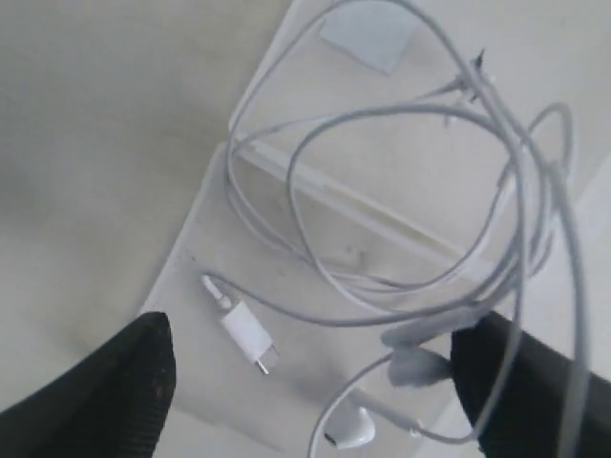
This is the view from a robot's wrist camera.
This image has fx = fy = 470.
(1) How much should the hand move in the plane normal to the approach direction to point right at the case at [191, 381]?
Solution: Left: 0.040 metres, then down: 0.038 metres.
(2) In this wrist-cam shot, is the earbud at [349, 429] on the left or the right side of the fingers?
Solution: Right.
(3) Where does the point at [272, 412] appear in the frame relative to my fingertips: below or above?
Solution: Below.
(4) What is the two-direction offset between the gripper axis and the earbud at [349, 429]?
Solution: Right: 0.015 metres, then down: 0.054 metres.
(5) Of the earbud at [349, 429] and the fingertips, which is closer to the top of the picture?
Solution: The fingertips.
